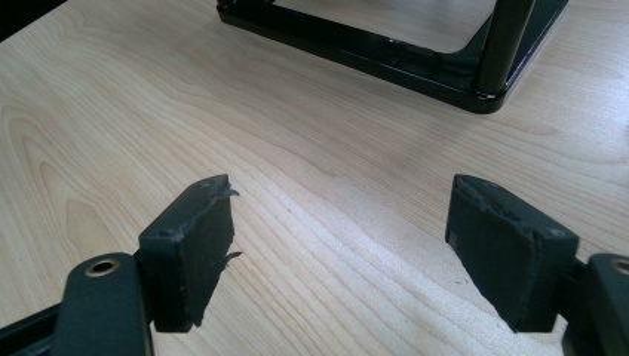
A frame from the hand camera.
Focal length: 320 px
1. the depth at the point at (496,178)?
18 cm
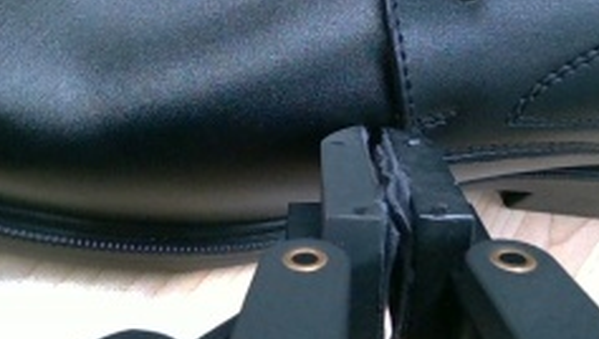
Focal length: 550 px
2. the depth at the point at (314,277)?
7 cm
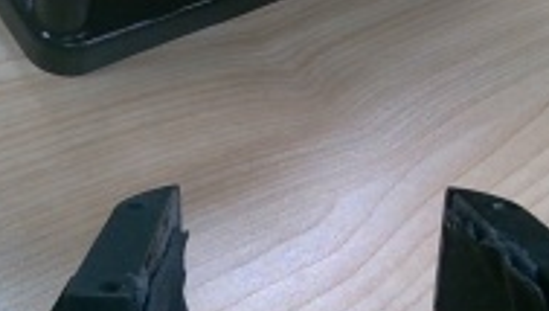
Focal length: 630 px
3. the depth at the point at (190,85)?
20 cm
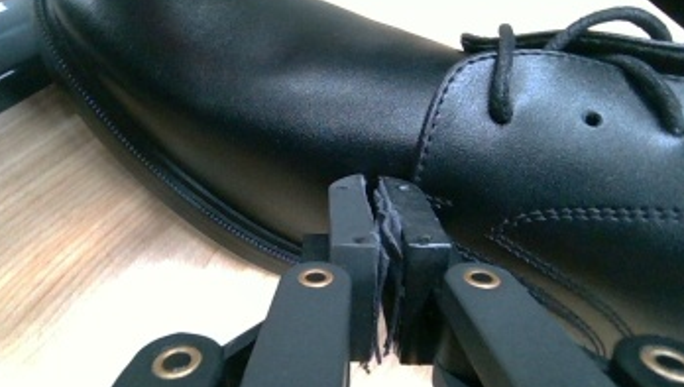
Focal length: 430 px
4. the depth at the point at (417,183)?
10 cm
